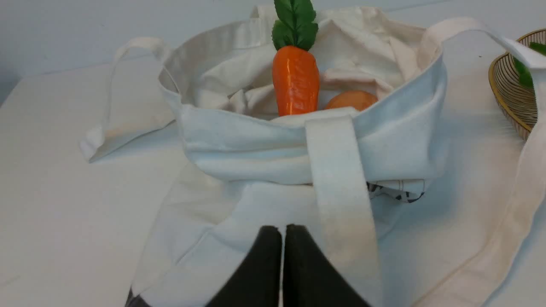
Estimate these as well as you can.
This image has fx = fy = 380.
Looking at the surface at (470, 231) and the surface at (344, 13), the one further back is the surface at (344, 13).
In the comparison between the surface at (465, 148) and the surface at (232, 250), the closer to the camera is the surface at (232, 250).
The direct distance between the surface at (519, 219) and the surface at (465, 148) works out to 8.4cm.
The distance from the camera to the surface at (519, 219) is 26.1cm.
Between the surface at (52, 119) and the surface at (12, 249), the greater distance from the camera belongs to the surface at (52, 119).
